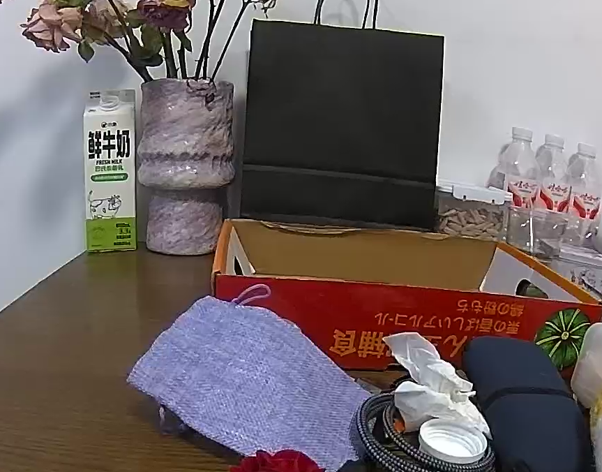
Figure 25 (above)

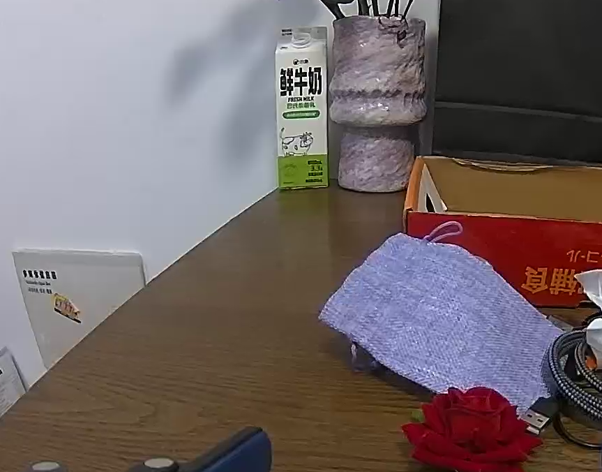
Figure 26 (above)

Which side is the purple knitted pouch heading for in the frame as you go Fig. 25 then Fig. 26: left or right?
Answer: right
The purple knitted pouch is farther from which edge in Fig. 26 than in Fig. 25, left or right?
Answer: left
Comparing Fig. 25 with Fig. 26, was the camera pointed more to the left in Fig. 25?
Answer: no
